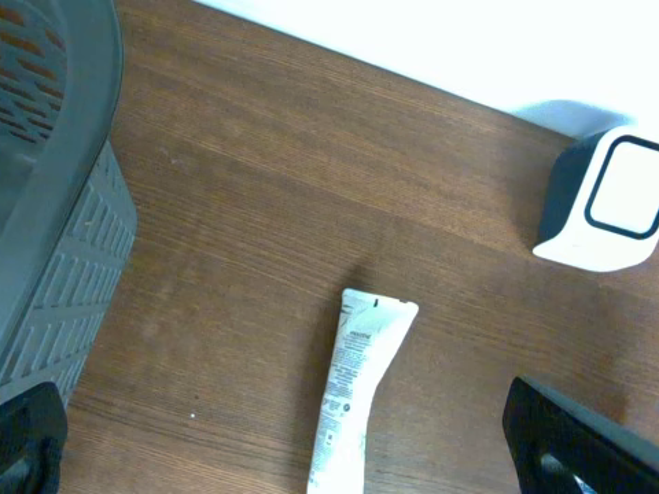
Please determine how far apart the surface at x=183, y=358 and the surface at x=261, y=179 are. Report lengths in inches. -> distance from the surface at x=183, y=358 to the surface at x=261, y=179 is roughly 7.4 inches
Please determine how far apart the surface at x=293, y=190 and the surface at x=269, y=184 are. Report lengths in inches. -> distance from the surface at x=293, y=190 to the surface at x=269, y=184 is roughly 0.9 inches
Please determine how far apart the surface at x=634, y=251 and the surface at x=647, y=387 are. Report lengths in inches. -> distance from the surface at x=634, y=251 to the surface at x=647, y=387 is roughly 6.3 inches
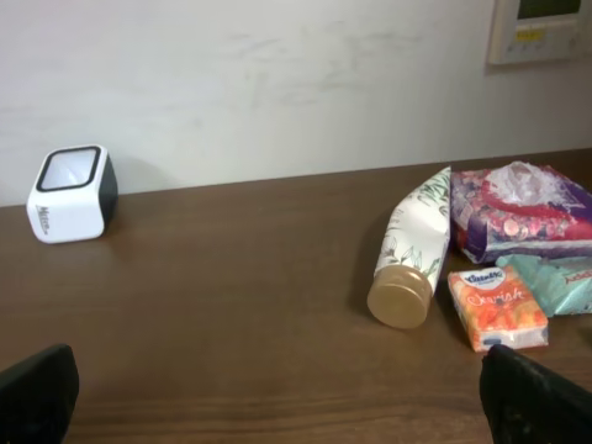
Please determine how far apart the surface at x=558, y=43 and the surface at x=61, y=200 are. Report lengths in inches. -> distance from the surface at x=558, y=43 to the surface at x=61, y=200 is roughly 27.3 inches
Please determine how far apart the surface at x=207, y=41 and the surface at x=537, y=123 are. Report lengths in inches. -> distance from the surface at x=207, y=41 to the surface at x=537, y=123 is roughly 20.0 inches
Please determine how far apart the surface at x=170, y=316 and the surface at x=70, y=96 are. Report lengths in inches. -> distance from the surface at x=170, y=316 to the surface at x=70, y=96 is roughly 15.0 inches
